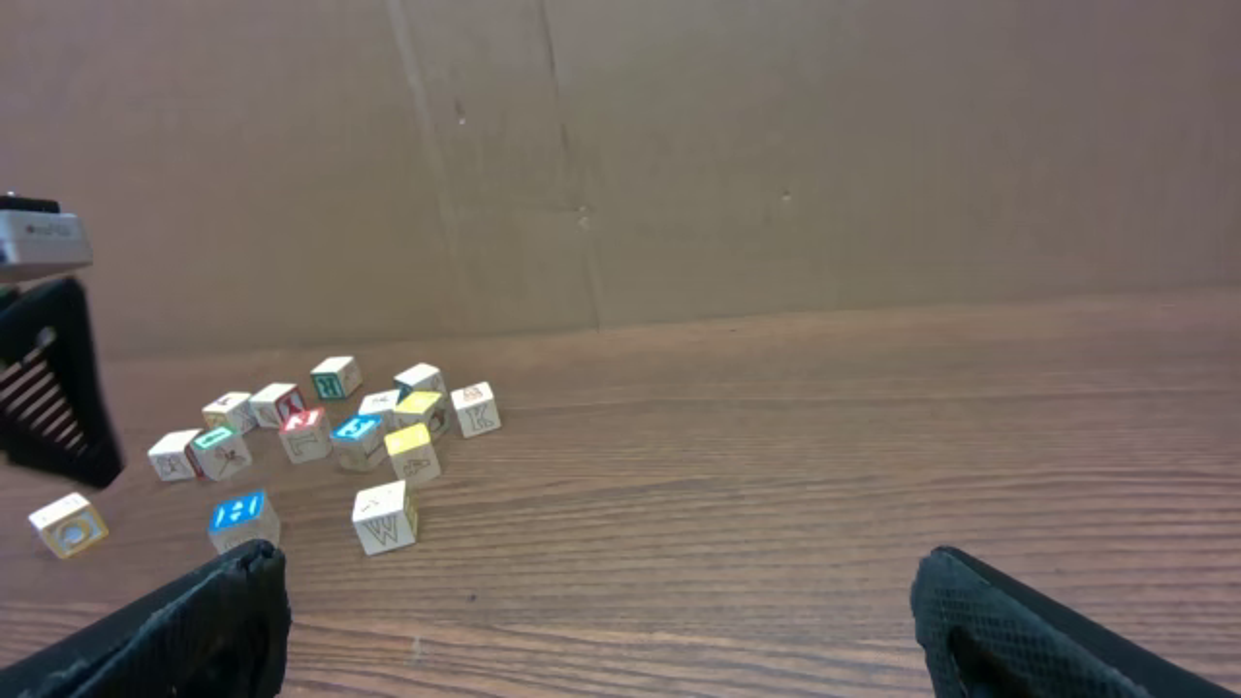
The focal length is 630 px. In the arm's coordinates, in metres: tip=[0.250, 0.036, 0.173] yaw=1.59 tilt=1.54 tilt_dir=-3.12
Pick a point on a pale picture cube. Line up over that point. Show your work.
Pale picture cube: pixel (472, 398)
Where the gripper would land: below the picture
Error right in the picture ≈ -0.141 m
Error up in the picture ≈ 0.355 m
Picture right, in the arm's axes = (cos(yaw), sin(yaw)) = (cos(1.59), sin(1.59)) = (-0.019, 1.000)
Picture up, in the arm's axes = (-sin(yaw), cos(yaw)) = (-1.000, -0.019)
Move = error right * picture right + error up * picture up = -0.141 * (-0.019, 1.000) + 0.355 * (-1.000, -0.019) = (-0.352, -0.148) m
Target = tip + move = (0.250, 0.036) + (-0.352, -0.148) = (-0.102, -0.112) m
Distance to move = sqrt((-0.352)^2 + (-0.148)^2) = 0.382 m
Lined up to begin with (within 0.02 m)? 0.382 >= 0.02, so no
